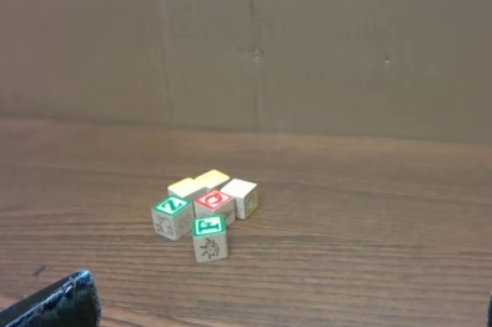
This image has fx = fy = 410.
Q: left or right of the gripper, the white block at 242,190?
A: Left.
Q: How much further along its pointing direction must the tool tip go to reach the level of the white block at 242,190?
A: Approximately 30.4 cm.
